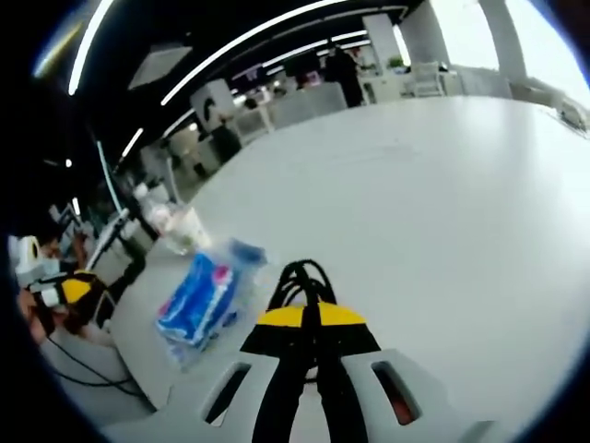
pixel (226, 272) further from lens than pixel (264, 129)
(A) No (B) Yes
(A) No
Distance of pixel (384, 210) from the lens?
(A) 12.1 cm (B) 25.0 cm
(B) 25.0 cm
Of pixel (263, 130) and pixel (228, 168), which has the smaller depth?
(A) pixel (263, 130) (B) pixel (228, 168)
(B) pixel (228, 168)
